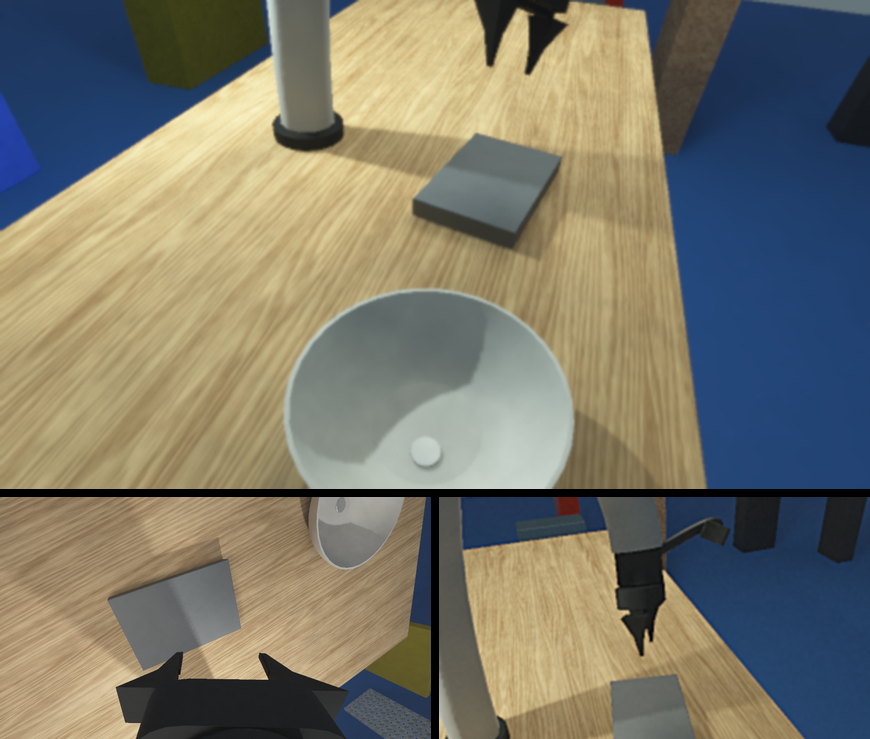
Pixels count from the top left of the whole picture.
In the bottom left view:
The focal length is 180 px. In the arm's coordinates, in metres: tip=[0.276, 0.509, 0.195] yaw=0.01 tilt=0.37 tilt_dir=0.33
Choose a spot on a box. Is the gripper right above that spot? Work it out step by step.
Box: at (178, 613)
Where the gripper would land: (184, 616)
Error right in the image ≈ -0.010 m
Error up in the image ≈ 0.005 m
Image right, in the arm's axes = (cos(yaw), sin(yaw)) = (cos(0.01), sin(0.01)) = (1.000, 0.010)
Image up, in the arm's axes = (-sin(yaw), cos(yaw)) = (-0.010, 1.000)
Move = error right · image right + error up · image up = -0.010 · (1.000, 0.010) + 0.005 · (-0.010, 1.000) = (-0.010, 0.005) m
New position = tip + move = (0.276, 0.509) + (-0.010, 0.005) = (0.266, 0.514) m
Distance to move = √((-0.010)² + 0.005²) = 0.011 m
Lined up (within 0.02 m)? 0.011 < 0.02, so yes
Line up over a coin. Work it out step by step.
Coin: at (340, 505)
Where the gripper would land: (184, 616)
Error right in the image ≈ 0.280 m
Error up in the image ≈ 0.163 m
Image right, in the arm's axes = (cos(yaw), sin(yaw)) = (cos(0.01), sin(0.01)) = (1.000, 0.010)
Image up, in the arm's axes = (-sin(yaw), cos(yaw)) = (-0.010, 1.000)
Move = error right · image right + error up · image up = 0.280 · (1.000, 0.010) + 0.163 · (-0.010, 1.000) = (0.278, 0.166) m
New position = tip + move = (0.276, 0.509) + (0.278, 0.166) = (0.554, 0.675) m
Distance to move = √(0.278² + 0.166²) = 0.324 m
Already lined up (within 0.02 m)? 0.324 ≥ 0.02, so no
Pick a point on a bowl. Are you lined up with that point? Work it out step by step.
Bowl: at (352, 528)
Where the gripper would land: (184, 616)
Error right in the image ≈ 0.317 m
Error up in the image ≈ 0.131 m
Image right, in the arm's axes = (cos(yaw), sin(yaw)) = (cos(0.01), sin(0.01)) = (1.000, 0.010)
Image up, in the arm's axes = (-sin(yaw), cos(yaw)) = (-0.010, 1.000)
Move = error right · image right + error up · image up = 0.317 · (1.000, 0.010) + 0.131 · (-0.010, 1.000) = (0.316, 0.134) m
New position = tip + move = (0.276, 0.509) + (0.316, 0.134) = (0.592, 0.643) m
Distance to move = √(0.316² + 0.134²) = 0.343 m
Lined up (within 0.02 m)? 0.343 ≥ 0.02, so no
